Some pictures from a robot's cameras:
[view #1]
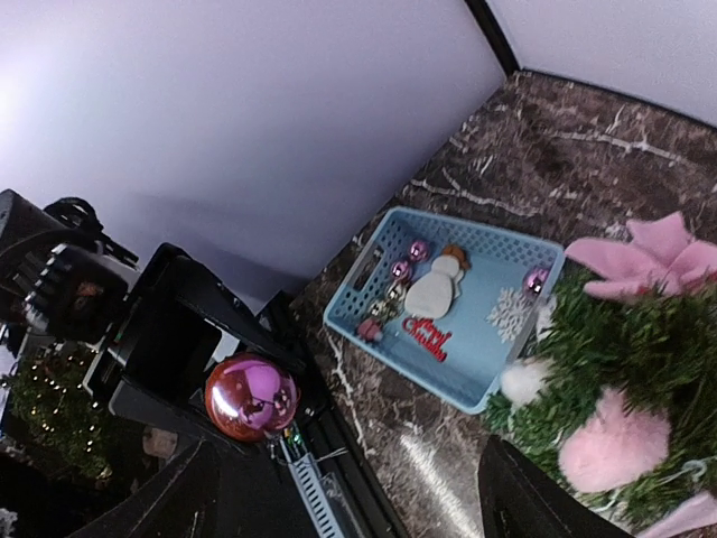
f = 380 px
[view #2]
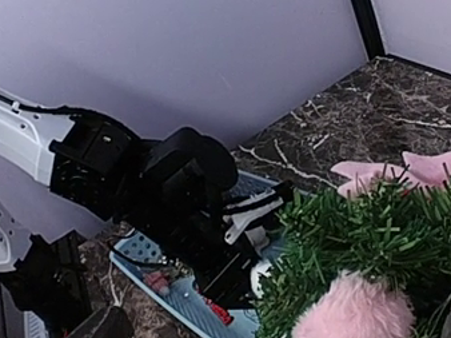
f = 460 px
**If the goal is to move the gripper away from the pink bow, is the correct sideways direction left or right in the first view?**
Left.

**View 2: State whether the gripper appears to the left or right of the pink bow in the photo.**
Left.

